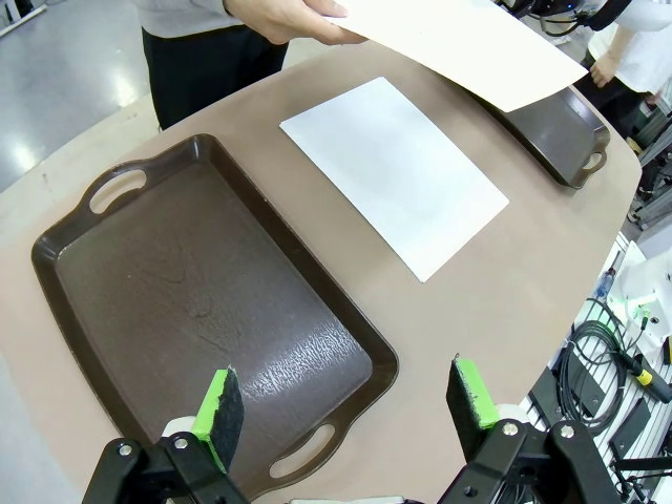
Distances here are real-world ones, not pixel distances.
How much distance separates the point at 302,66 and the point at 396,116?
17.8 cm

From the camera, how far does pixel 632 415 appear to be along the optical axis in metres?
0.581

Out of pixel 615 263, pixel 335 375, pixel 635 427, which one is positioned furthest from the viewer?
pixel 615 263

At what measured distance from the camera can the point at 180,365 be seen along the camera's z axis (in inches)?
14.74

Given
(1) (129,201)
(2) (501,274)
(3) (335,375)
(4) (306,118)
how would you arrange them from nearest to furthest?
1. (3) (335,375)
2. (1) (129,201)
3. (2) (501,274)
4. (4) (306,118)

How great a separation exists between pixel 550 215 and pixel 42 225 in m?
0.763

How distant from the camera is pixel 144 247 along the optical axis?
41.6 centimetres

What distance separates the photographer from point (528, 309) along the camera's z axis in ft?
1.577

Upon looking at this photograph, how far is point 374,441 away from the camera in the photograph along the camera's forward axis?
1.260 ft

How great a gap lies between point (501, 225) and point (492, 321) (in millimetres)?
150

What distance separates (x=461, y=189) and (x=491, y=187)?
59 mm

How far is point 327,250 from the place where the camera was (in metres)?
0.460

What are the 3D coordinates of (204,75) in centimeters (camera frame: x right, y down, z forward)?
(-26.0, -35.8, 67.3)

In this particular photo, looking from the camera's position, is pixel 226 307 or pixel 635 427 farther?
pixel 635 427

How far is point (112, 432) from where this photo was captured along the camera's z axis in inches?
13.22

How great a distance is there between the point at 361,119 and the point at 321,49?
168.5cm

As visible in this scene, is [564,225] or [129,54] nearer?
[564,225]

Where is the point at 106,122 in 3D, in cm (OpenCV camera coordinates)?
(-109.1, -62.9, 151.7)

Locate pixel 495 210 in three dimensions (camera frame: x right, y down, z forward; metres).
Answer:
(0.243, -0.064, 0.533)

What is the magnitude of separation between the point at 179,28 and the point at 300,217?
16.47 inches

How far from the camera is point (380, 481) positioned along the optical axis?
367 millimetres

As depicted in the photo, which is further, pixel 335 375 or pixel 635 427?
pixel 635 427

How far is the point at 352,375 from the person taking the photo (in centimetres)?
40.4
